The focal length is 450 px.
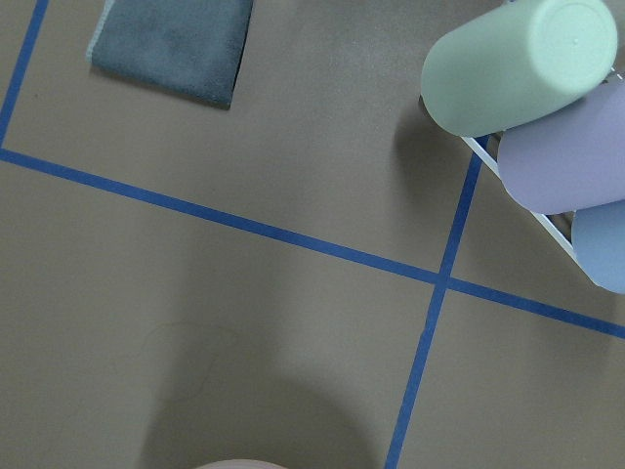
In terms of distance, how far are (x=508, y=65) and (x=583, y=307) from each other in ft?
0.79

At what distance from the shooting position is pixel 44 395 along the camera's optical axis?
0.38 meters

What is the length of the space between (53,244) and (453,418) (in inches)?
14.49

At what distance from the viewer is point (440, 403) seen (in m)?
0.38

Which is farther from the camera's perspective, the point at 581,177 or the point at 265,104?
the point at 265,104

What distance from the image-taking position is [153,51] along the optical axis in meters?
0.38

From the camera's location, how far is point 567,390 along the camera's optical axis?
1.238ft

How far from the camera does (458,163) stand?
384 millimetres

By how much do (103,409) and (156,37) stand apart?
316mm

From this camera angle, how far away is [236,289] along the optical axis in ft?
1.25

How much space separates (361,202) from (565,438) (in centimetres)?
26.1

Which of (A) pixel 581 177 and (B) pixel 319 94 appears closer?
(A) pixel 581 177

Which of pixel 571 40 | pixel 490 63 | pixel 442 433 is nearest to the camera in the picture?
pixel 571 40

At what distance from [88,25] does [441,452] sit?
1.547 ft

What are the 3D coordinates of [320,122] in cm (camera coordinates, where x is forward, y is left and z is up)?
(38.5, -0.6, 9.4)

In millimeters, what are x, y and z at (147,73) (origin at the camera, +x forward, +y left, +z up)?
(380, 140, 134)

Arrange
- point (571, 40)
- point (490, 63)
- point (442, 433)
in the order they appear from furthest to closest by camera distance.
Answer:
point (442, 433) → point (490, 63) → point (571, 40)

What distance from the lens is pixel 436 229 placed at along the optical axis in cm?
38.2

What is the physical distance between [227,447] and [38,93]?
1.123ft

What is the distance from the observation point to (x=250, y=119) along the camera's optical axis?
1.266 ft

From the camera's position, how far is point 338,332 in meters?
0.38

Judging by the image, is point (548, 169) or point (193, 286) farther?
point (193, 286)

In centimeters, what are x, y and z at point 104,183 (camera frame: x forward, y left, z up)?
(38.5, 17.9, 4.2)
